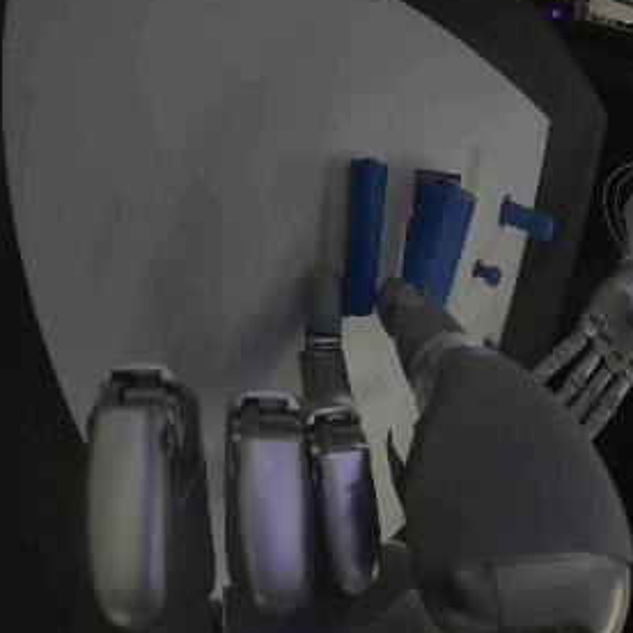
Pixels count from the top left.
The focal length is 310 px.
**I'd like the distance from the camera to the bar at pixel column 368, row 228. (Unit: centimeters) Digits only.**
12.7

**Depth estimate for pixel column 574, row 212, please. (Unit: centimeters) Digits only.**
40.8

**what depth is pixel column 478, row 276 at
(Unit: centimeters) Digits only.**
21.9

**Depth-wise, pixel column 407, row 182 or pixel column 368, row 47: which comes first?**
pixel column 368, row 47

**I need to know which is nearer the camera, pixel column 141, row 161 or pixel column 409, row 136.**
pixel column 141, row 161

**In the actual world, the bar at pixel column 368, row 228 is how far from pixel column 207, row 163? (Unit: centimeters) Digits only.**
6.6

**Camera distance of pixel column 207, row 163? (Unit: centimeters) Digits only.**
10.1

